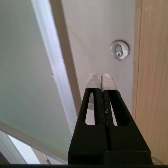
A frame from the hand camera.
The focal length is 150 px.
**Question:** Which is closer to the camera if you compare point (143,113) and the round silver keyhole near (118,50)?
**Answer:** The nearer one is point (143,113).

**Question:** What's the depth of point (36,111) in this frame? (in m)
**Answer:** Point (36,111) sits about 0.374 metres away.

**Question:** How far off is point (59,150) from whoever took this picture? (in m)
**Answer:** Maybe 0.428 metres.

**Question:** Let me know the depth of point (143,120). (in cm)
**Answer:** It's roughly 28.1 centimetres from the lens.

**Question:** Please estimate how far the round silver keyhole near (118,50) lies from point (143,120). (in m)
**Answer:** It comes to 0.164 metres.

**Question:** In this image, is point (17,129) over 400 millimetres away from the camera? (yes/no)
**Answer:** yes

